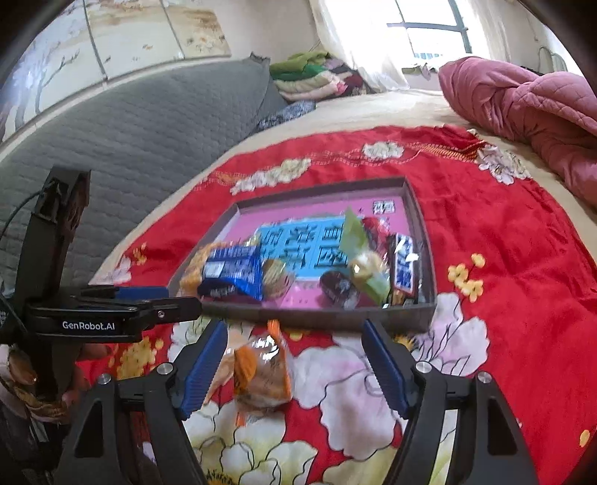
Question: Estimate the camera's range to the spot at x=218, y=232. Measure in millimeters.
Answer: Around 365 millimeters.

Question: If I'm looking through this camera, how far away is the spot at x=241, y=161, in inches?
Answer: Roughly 26.3 inches from the viewpoint.

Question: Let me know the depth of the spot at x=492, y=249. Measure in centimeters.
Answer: Around 18.6 centimeters.

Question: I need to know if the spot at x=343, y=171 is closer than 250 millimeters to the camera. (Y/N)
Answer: N

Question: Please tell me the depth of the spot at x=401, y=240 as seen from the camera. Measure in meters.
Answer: It's roughly 0.190 meters from the lens.

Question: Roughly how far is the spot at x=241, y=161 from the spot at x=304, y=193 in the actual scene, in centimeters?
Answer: 41.4 centimeters or so.

